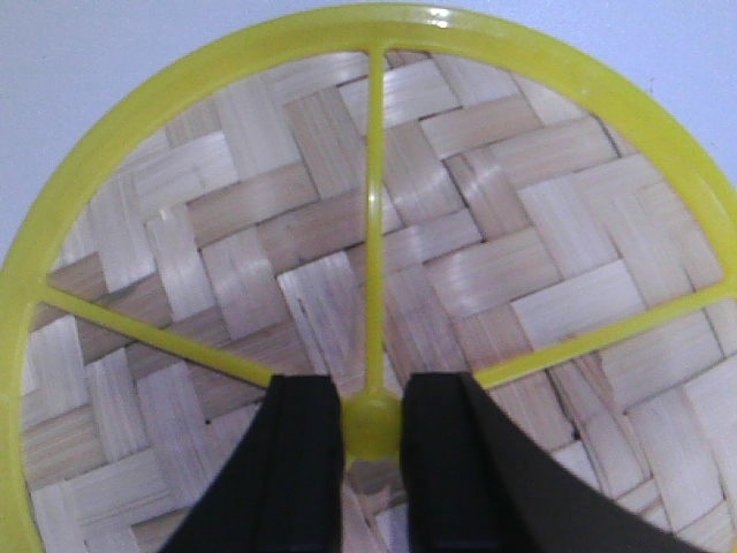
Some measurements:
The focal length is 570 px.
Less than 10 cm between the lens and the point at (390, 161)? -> Nope.
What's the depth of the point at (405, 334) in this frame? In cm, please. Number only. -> 13.5
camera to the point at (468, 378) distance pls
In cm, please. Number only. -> 10.9
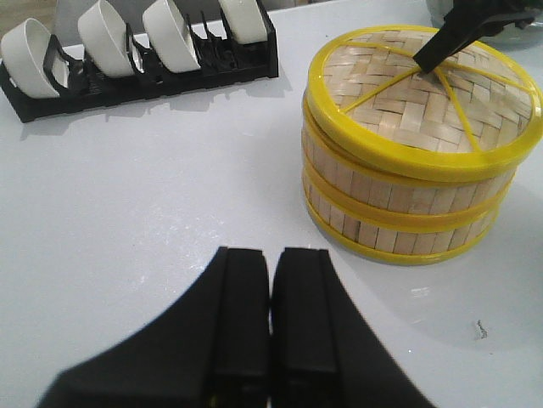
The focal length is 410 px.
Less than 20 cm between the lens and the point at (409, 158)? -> Nope.
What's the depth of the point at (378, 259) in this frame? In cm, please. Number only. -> 43.2
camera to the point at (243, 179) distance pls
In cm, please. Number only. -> 52.3
